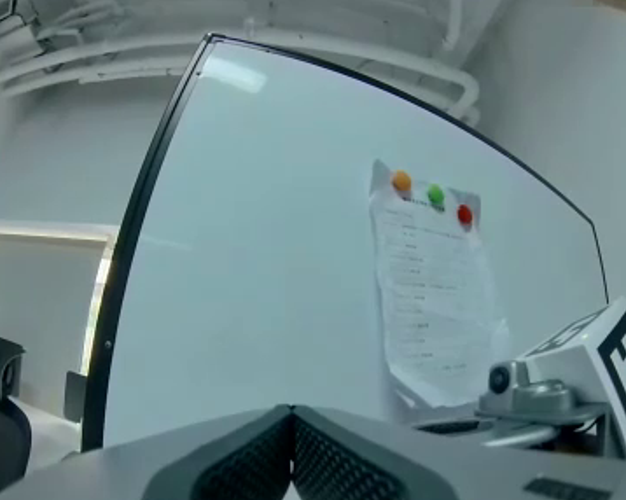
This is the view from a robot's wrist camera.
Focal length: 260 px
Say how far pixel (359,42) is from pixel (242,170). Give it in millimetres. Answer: Around 1494 mm
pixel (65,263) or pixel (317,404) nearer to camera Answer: Pixel (317,404)
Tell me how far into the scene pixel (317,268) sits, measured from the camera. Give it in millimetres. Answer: Around 269 mm
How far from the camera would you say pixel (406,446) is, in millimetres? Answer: Around 67 mm
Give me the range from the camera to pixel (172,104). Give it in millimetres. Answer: Around 276 mm
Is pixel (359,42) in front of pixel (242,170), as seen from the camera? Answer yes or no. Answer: No
